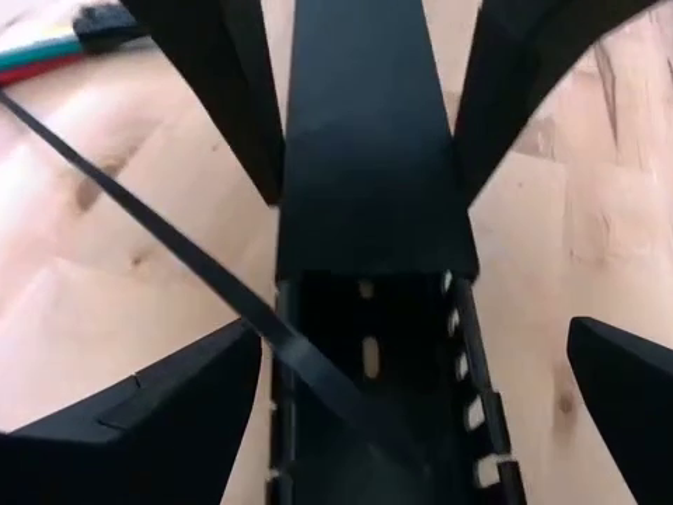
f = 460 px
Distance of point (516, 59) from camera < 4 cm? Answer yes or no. no
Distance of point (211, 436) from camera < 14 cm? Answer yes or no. yes
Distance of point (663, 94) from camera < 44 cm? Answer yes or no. yes
